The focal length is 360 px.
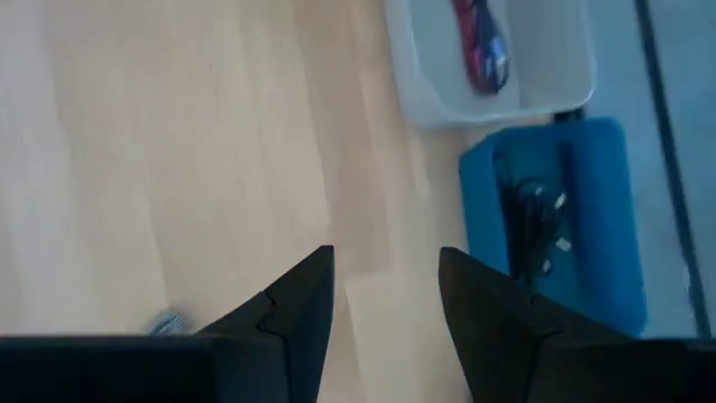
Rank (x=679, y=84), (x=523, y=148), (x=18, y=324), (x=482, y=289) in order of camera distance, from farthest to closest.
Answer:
(x=679, y=84) → (x=523, y=148) → (x=18, y=324) → (x=482, y=289)

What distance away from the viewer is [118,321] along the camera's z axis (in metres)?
0.275

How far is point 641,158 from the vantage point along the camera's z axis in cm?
140.9

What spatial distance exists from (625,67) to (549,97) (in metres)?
1.467

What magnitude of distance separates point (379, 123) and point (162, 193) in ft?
0.619

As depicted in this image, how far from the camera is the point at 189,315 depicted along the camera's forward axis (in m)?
0.286

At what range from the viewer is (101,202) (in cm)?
27.6

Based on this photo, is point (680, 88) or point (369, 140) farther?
point (680, 88)

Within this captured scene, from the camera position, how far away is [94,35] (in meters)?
0.278

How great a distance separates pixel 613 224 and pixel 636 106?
4.752 ft

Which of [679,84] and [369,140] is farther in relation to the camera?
[679,84]

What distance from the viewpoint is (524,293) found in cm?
7.4

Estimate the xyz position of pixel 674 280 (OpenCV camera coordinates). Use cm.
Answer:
(126.1, 32.0, 142.5)

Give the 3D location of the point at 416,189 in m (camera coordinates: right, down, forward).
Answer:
(0.055, -0.009, 0.331)

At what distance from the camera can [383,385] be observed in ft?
1.046

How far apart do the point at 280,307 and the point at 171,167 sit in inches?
10.26

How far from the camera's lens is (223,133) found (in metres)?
0.296

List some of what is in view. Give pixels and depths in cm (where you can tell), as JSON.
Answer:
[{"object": "blue bin", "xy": [592, 224], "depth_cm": 33.7}, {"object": "white bin", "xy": [491, 106]}, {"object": "red-purple cable", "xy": [479, 45]}]
